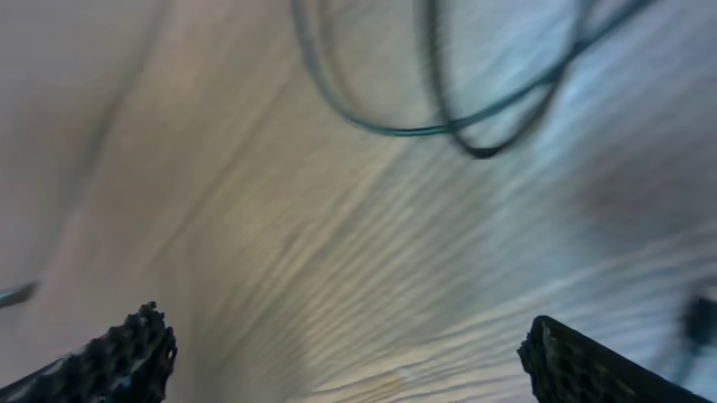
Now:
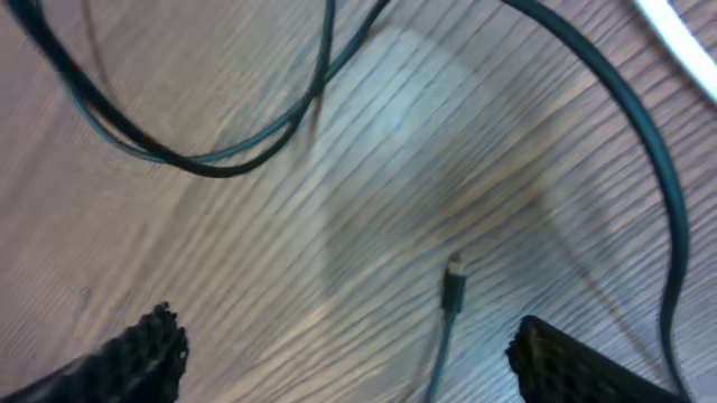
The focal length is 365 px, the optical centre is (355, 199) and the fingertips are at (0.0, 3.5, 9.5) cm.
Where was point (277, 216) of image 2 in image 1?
[487, 197]
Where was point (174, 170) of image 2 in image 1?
[384, 142]
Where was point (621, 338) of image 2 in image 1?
out of view
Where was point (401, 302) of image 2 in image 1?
[622, 316]
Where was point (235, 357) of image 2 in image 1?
[414, 327]
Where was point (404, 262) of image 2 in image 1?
[637, 273]
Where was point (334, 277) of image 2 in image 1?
[542, 272]
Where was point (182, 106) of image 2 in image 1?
[398, 81]
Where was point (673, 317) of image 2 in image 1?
out of view
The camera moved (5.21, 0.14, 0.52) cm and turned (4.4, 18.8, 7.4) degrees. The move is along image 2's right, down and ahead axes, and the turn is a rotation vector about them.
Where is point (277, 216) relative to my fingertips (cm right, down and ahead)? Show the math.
In image 1: (487, 197)
Lens distortion: small
Without the rotation = (487, 197) rotated by (-4.4, -18.8, -7.4) degrees = (363, 216)
Disparity in x = 363 - 277 = 86 px
Pixels from centre = 363 - 355 = 8 px
Depth = (focal length * move right - pixels from centre * move ahead) / disparity = (365 * 5.21 - 8 * 0.52) / 86 = (1901.65 - 4.16) / 86 = 1897.49 / 86 = 22.1 cm
Right of the camera = (x - centre x) * depth / focal length = (277 - 355) * 22.1 / 365 = -4.7 cm
Down from the camera = (y - centre y) * depth / focal length = (216 - 199) * 22.1 / 365 = 1.0 cm
From the fingertips = (right, down, depth) - fingertips = (-4.7, 1.0, 22.1) - (0.0, 3.5, 9.5) = (-4.7, -2.5, 12.6) cm
Would the fingertips close on that exact spot? no
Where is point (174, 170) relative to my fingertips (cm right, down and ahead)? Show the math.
In image 1: (384, 142)
Lens distortion: small
Without the rotation = (384, 142) rotated by (-4.4, -18.8, -7.4) degrees = (257, 174)
Disparity in x = 257 - 174 = 83 px
Pixels from centre = 257 - 355 = -98 px
Depth = (focal length * move right - pixels from centre * move ahead) / disparity = (365 * 5.21 - (-98) * 0.52) / 83 = (1901.65 - (-50.96)) / 83 = 1952.61 / 83 = 23.5 cm
Right of the camera ≈ -11.8 cm
Down from the camera ≈ -1.9 cm
From the fingertips = (right, down, depth) - fingertips = (-11.8, -1.9, 23.5) - (0.0, 3.5, 9.5) = (-11.8, -5.4, 14.0) cm
Would the fingertips close on that exact spot? no
